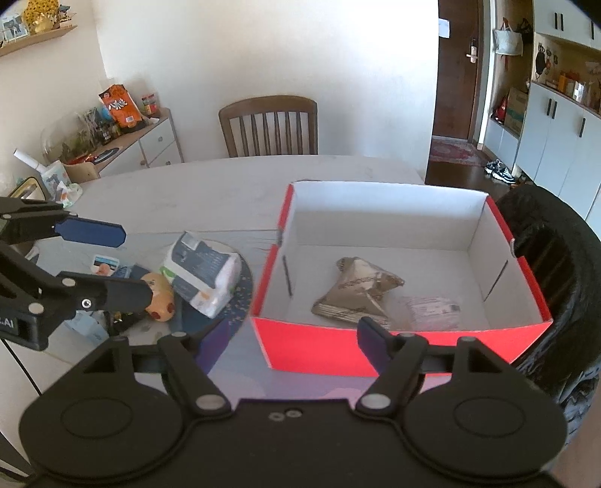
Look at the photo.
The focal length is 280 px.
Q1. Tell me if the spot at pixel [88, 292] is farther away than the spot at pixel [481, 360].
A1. Yes.

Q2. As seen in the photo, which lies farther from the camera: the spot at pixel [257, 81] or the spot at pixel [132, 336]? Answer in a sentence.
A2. As for the spot at pixel [257, 81] and the spot at pixel [132, 336], the farther away is the spot at pixel [257, 81].

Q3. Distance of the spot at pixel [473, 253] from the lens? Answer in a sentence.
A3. The spot at pixel [473, 253] is at a depth of 353 mm.

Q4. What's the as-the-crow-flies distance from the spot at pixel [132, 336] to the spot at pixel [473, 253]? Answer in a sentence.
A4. From the spot at pixel [132, 336] to the spot at pixel [473, 253] it is 498 mm.

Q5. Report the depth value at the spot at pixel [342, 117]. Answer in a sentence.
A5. The spot at pixel [342, 117] lies at roughly 1143 mm from the camera.

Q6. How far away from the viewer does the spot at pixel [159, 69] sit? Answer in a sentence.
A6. Looking through the camera, the spot at pixel [159, 69] is about 997 mm away.

